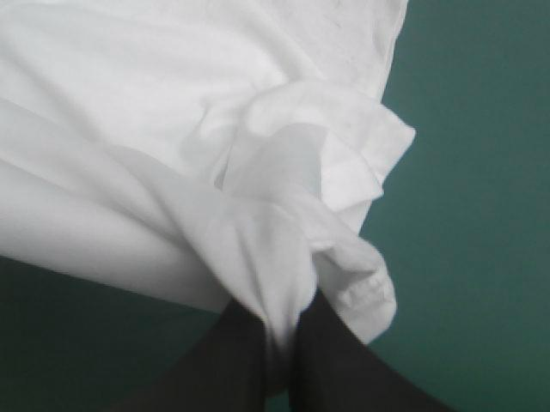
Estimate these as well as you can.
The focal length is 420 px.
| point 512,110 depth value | 25.0 cm. |
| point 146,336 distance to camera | 22.9 cm. |
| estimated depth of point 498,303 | 24.3 cm. |
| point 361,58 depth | 23.9 cm. |
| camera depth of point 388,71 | 24.3 cm. |
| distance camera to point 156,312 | 23.0 cm. |
